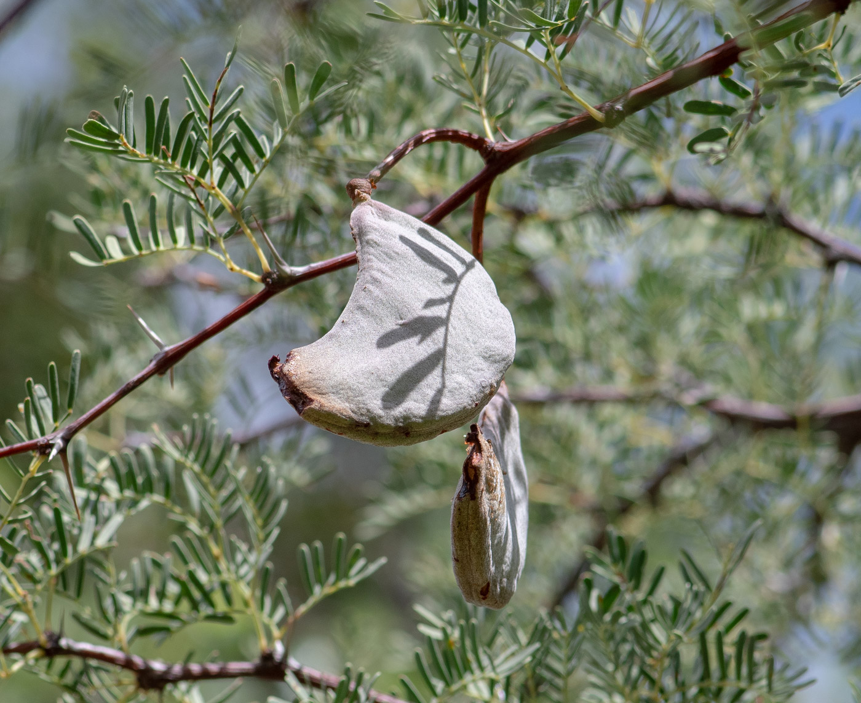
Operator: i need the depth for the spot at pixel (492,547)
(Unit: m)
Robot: Approximately 0.252 meters.
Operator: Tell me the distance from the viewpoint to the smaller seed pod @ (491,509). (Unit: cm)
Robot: It's 24.8 centimeters away.
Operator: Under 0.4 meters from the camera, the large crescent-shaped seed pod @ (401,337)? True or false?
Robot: True
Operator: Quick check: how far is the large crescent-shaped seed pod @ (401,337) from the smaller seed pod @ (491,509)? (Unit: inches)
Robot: About 1.8 inches.
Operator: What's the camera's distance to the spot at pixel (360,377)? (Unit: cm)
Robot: 23.5 centimeters, roughly.
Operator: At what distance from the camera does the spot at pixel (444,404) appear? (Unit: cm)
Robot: Close to 23.7 centimeters.
